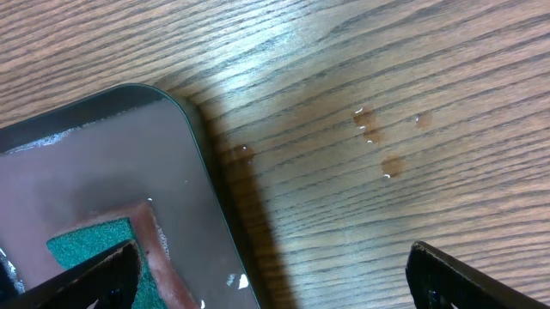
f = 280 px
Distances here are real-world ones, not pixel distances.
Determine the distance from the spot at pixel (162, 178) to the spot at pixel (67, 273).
10.8 centimeters.

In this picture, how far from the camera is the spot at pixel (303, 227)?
17.9 centimeters.

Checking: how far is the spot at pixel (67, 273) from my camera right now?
6.9 centimeters.

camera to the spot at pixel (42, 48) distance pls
16.1 centimeters.

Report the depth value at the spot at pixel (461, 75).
15.2 centimeters.

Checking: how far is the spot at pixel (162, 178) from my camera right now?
17.4 centimeters.

